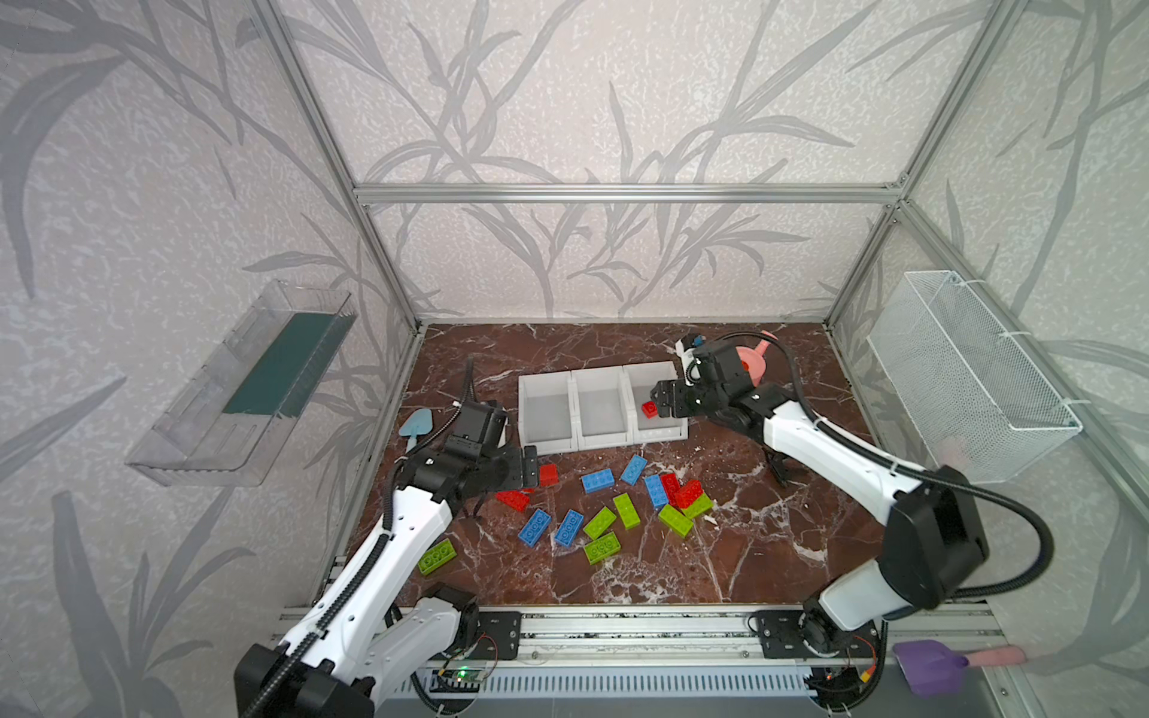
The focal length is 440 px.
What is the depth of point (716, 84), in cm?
82.2
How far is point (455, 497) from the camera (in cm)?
52.9
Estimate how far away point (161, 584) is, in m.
0.570
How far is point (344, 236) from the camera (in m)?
0.969
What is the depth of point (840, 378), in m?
1.113
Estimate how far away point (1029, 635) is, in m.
0.707
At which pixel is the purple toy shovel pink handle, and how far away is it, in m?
(930, 667), 0.715 m
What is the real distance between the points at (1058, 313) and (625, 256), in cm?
80.0
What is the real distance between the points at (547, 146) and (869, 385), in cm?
96.5
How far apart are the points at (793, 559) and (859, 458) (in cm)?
43.7
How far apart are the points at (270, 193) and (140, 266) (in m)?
0.271
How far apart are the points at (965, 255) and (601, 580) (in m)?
0.911
